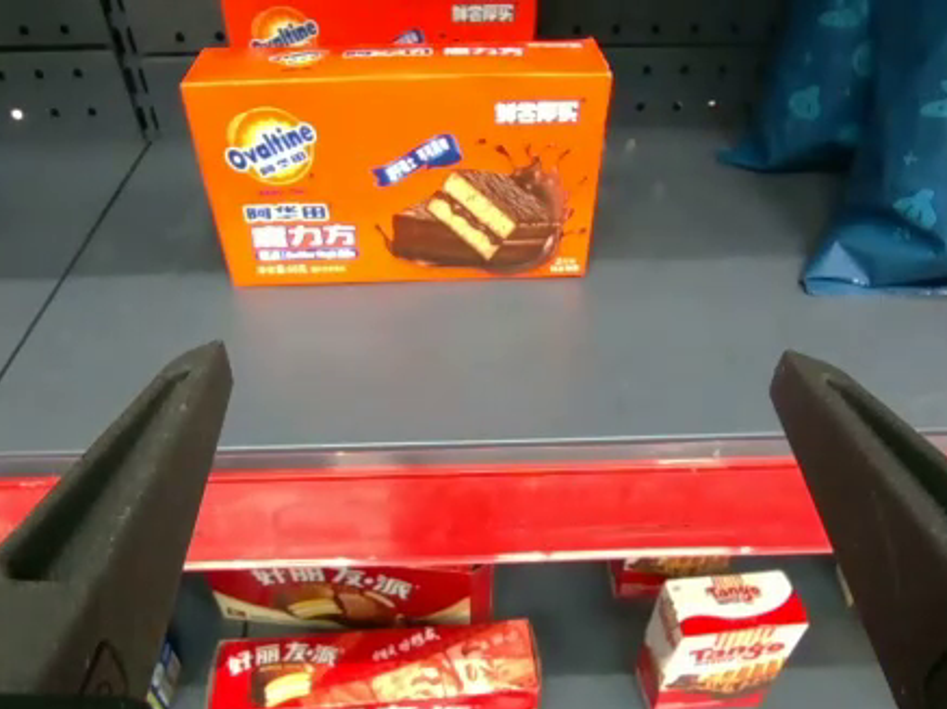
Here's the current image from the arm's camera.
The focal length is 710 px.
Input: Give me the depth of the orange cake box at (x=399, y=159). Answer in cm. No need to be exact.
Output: Roughly 30 cm.
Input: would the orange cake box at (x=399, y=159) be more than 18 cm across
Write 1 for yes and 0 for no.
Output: 0
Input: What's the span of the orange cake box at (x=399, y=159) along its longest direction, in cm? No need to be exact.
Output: 17 cm, roughly.
